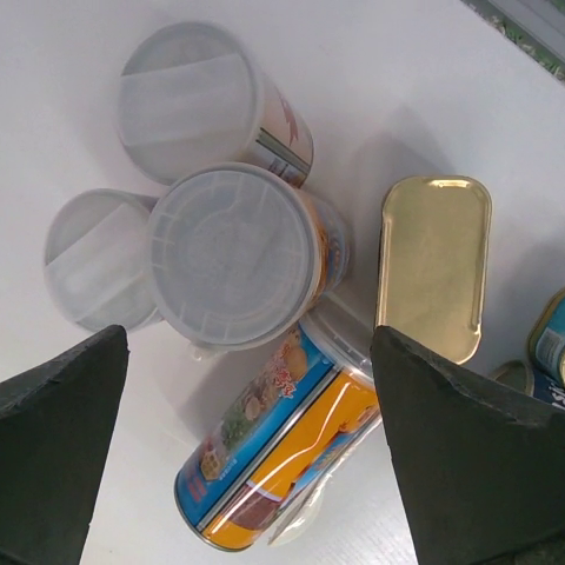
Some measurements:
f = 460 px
How far ahead, along the approach direction, is the grey translucent lid @ 233,258 from the gripper fingers in centimeters? Return JSON. -> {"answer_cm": 2.8}
The tall can @ 306,406: how far in front of the fingers, along the direction the hand points in centimeters? Return JSON. -> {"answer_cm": 1.9}
You're trying to reach the tall can @ 306,406. Move left or right? Return JSON. -> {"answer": "right"}
distance left right from fingers to the grey translucent lid @ 233,258 in centimeters? Return JSON. Positive means left. -> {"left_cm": 0.5}
